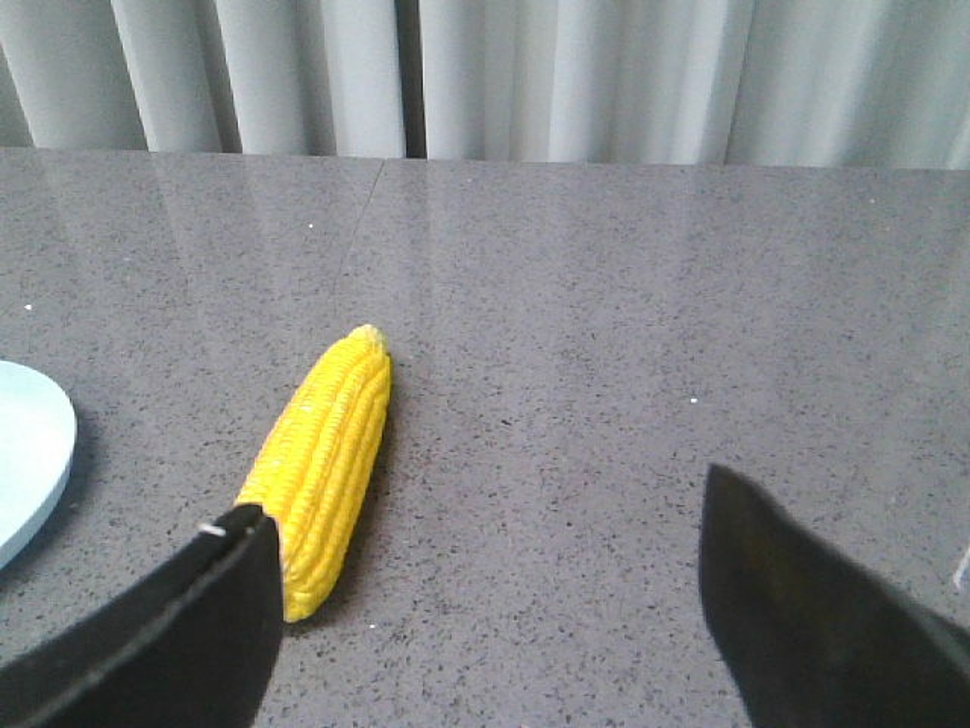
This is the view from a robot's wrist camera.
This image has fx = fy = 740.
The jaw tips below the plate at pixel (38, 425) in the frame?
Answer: Yes
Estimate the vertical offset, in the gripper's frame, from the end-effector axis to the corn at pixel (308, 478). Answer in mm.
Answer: 87 down
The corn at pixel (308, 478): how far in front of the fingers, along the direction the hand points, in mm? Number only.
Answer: 168
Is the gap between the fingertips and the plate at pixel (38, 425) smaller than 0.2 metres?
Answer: No
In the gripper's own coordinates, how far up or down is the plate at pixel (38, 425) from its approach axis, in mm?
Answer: 100 down
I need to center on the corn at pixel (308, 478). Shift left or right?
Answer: left
